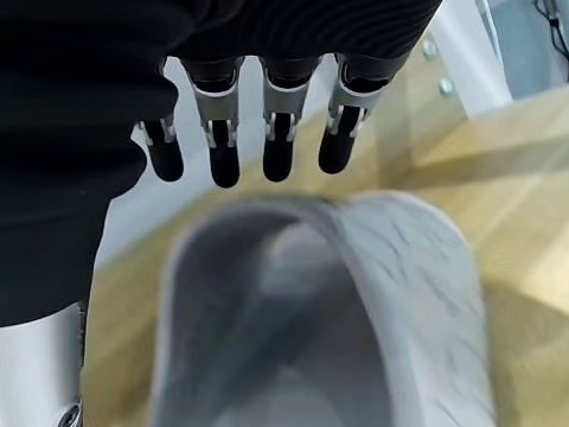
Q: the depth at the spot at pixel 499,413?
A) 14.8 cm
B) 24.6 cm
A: A)
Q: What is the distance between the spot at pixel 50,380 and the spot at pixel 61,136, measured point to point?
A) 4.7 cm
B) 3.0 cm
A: A)
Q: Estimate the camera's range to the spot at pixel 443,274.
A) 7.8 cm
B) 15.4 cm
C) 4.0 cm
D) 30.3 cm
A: B)
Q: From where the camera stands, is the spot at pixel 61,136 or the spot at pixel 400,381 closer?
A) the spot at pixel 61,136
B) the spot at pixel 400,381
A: A)
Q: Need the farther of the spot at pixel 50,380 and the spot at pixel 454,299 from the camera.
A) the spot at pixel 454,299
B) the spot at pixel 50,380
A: A)
